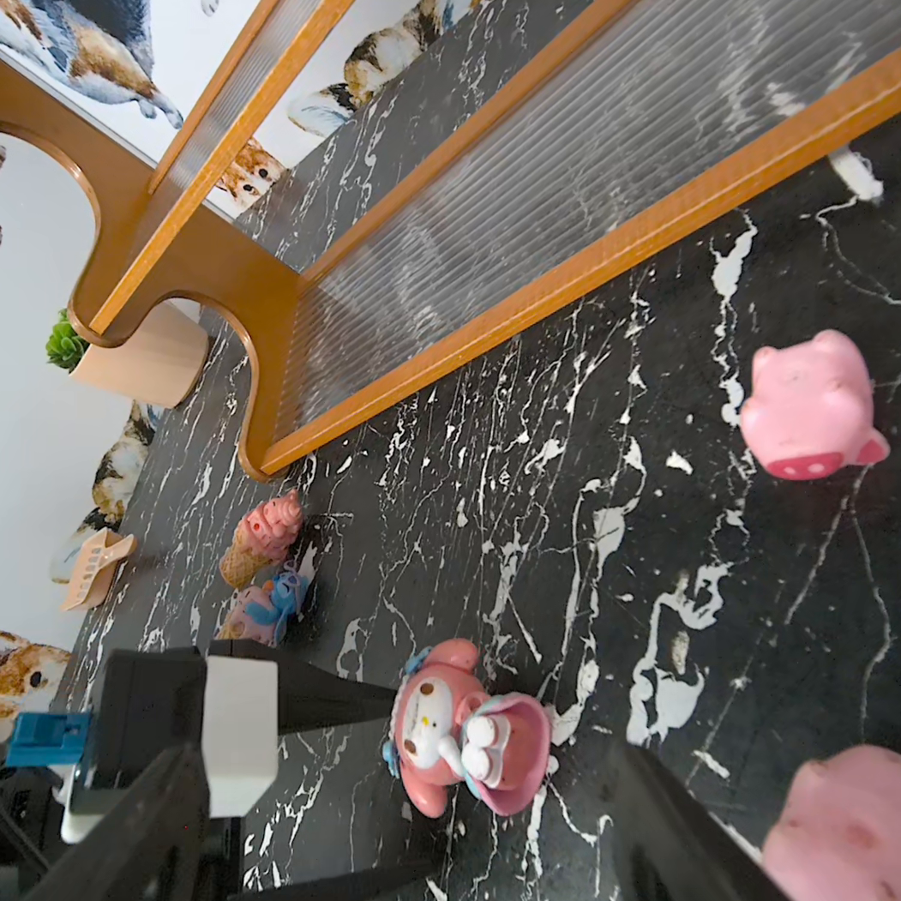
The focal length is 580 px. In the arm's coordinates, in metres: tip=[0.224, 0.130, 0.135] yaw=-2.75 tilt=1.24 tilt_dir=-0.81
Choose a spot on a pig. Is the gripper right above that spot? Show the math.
Pig: pixel (810, 408)
Where the gripper would land: (726, 824)
Offset right in the picture ≈ 0.063 m
Offset up in the picture ≈ 0.090 m
Picture right, in the arm's axes = (cos(yaw), sin(yaw)) = (cos(-2.75), sin(-2.75)) = (-0.924, -0.382)
Picture up, in the arm's axes = (-sin(yaw), cos(yaw)) = (0.382, -0.924)
Move = offset right × picture right + offset up × picture up = 0.063 × (-0.924, -0.382) + 0.090 × (0.382, -0.924) = (-0.024, -0.107) m
New position = tip + move = (0.224, 0.130) + (-0.024, -0.107) = (0.200, 0.023) m
Length of the move = √((-0.024)² + (-0.107)²) = 0.110 m
Lined up (within 0.02 m)? 0.110 ≥ 0.02, so no
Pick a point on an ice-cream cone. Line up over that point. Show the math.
Ice-cream cone: pixel (262, 536)
Where the gripper would land: (726, 824)
Offset right in the picture ≈ -0.237 m
Offset up in the picture ≈ 0.160 m
Picture right, in the arm's axes = (cos(yaw), sin(yaw)) = (cos(-2.75), sin(-2.75)) = (-0.924, -0.382)
Picture up, in the arm's axes = (-sin(yaw), cos(yaw)) = (0.382, -0.924)
Move = offset right × picture right + offset up × picture up = -0.237 × (-0.924, -0.382) + 0.160 × (0.382, -0.924) = (0.280, -0.057) m
New position = tip + move = (0.224, 0.130) + (0.280, -0.057) = (0.504, 0.073) m
Length of the move = √(0.280² + (-0.057)²) = 0.286 m
Already lined up (within 0.02 m)? 0.286 ≥ 0.02, so no
